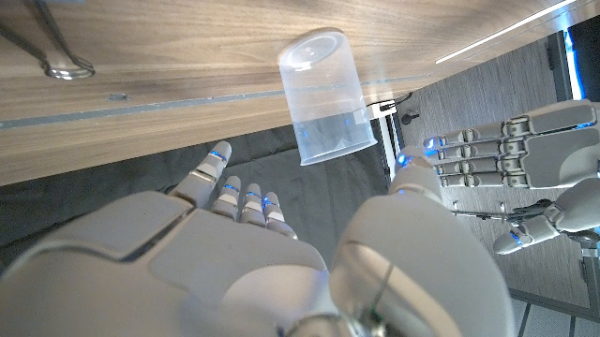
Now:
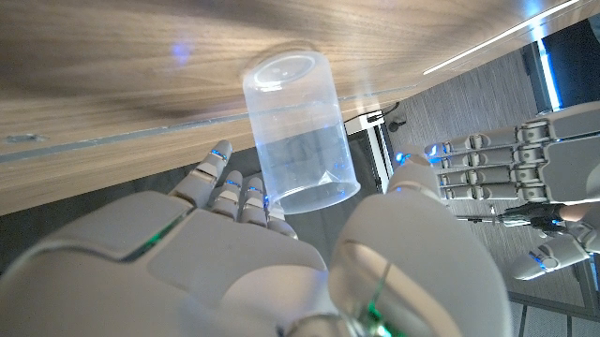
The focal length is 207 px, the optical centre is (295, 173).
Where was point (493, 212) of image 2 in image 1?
[503, 209]
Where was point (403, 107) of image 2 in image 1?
[417, 98]
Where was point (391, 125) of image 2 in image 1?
[404, 118]
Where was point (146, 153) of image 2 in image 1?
[186, 123]
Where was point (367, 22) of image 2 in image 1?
[383, 13]
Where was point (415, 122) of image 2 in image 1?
[429, 114]
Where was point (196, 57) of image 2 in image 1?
[252, 38]
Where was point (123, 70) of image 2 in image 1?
[202, 46]
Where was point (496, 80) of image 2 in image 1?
[516, 75]
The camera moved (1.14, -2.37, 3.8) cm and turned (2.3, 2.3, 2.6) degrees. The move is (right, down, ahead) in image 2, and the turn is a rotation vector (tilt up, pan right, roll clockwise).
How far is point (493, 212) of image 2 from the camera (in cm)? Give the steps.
Same point in image 1: (503, 209)
Lens distortion: small
Without the rotation = (503, 209) rotated by (-2.3, -2.3, -2.6) degrees = (490, 207)
Parallax in y = 207 - 212 = -5 px, too small to triangulate
Depth ≈ 142.3 cm
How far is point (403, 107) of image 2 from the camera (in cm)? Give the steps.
Same point in image 1: (417, 98)
Lens distortion: small
Without the rotation = (417, 98) rotated by (-2.3, -2.3, -2.6) degrees = (401, 104)
Parallax in y = 104 - 107 = -3 px, too small to triangulate
Depth ≈ 168.9 cm
